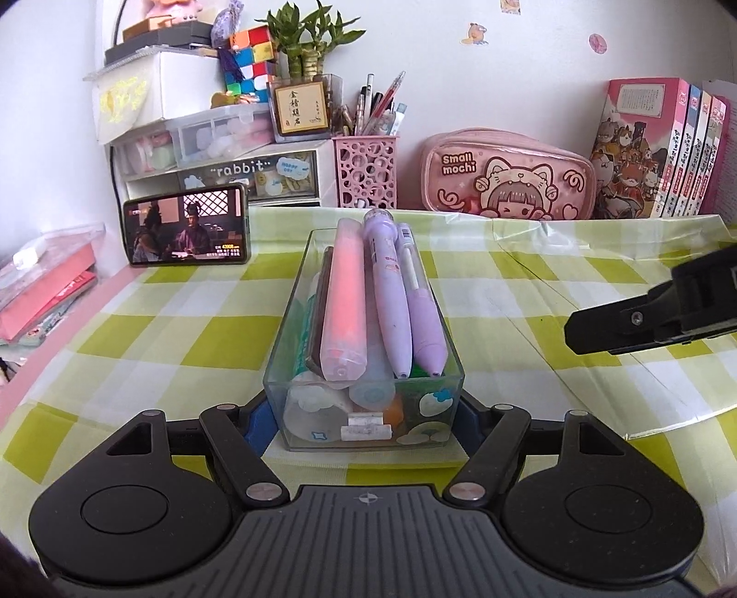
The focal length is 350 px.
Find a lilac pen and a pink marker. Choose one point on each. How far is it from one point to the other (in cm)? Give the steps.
Lilac pen: pixel (380, 229), depth ≈ 18.5 cm
Pink marker: pixel (344, 329), depth ≈ 12.2 cm
Difference across the image ≈ 5.3 cm
Depth difference = 18.5 - 12.2 = 6.3 cm
Total distance = sqrt(difference across the image^2 + depth difference^2) = sqrt(5.3^2 + 6.3^2) = 8.2 cm
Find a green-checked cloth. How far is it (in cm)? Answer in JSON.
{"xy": [183, 341], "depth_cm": 21.0}
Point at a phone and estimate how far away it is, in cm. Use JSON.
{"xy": [193, 227], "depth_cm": 29.8}
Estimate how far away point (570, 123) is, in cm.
36.5
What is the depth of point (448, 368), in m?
0.117
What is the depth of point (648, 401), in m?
0.143
